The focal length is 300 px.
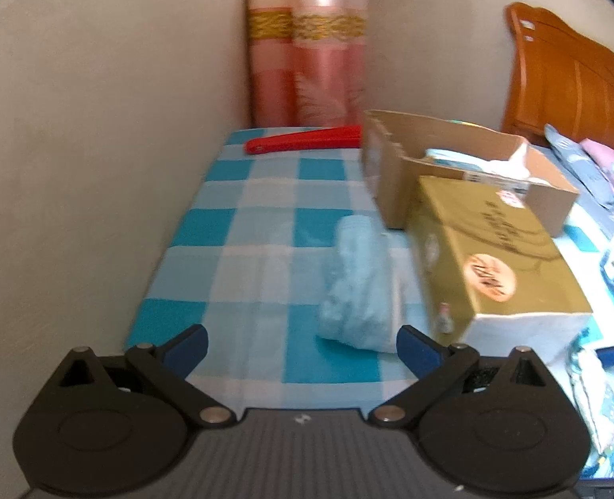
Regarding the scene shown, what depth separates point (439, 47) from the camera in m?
0.841

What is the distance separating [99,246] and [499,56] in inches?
53.67

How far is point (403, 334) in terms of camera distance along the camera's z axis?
127 mm

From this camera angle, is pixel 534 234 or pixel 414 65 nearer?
pixel 534 234

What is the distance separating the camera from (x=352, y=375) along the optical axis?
0.509 ft

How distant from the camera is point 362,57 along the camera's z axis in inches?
20.60

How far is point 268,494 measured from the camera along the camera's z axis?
0.116 feet

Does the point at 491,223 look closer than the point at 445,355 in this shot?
No

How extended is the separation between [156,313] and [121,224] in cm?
6.6

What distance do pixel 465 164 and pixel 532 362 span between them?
0.253 m

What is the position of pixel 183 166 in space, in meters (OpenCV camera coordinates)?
(-0.122, -0.083, 0.269)

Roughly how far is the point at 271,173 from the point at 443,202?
208mm

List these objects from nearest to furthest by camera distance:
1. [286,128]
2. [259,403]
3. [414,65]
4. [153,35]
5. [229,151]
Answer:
[259,403], [153,35], [229,151], [286,128], [414,65]

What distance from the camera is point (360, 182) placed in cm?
31.8

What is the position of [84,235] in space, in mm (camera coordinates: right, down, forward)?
(-123, -9, 130)

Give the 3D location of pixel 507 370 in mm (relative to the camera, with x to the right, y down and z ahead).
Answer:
(61, 36, 69)

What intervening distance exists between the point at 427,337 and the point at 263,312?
10.9 cm

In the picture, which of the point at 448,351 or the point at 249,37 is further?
the point at 249,37

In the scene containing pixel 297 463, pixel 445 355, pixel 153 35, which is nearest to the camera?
pixel 297 463

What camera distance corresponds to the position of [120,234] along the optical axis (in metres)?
0.167

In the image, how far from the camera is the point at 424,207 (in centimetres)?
20.0

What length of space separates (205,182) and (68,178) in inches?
8.26

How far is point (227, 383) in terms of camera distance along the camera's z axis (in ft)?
0.493
